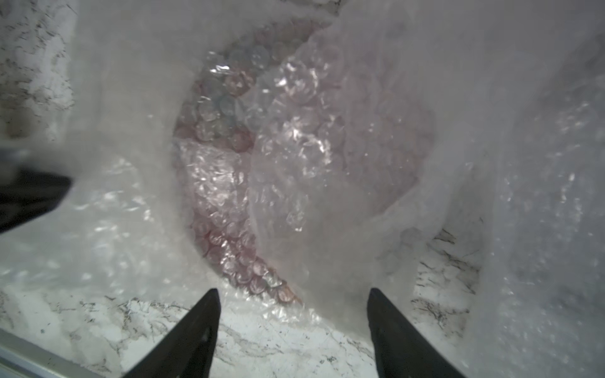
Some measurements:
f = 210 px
(1) How far forward until the jaws are level with the red plate located at (226, 242)? Tell me briefly.
Solution: About 6.1 centimetres along the axis.
(2) is it lined up with the red plate located at (226, 242) within 2 centimetres or not
True or false?
Solution: false
